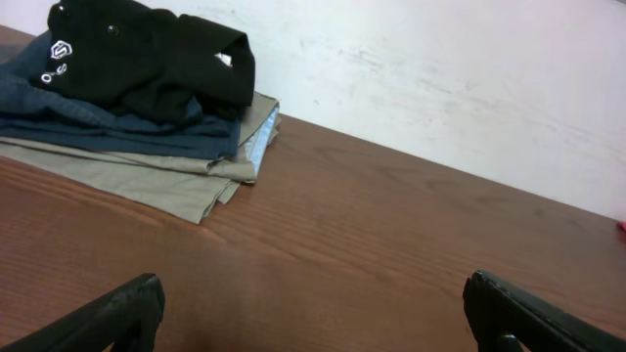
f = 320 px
**Placing a thin print of this photo face up on a lightbox and looking down, which side would the navy garment at (46, 117) appear on: right or left?**
Left

**Should a planner that only sees the right half of the picture be able to grasp the cloth at (133, 62)?**
No

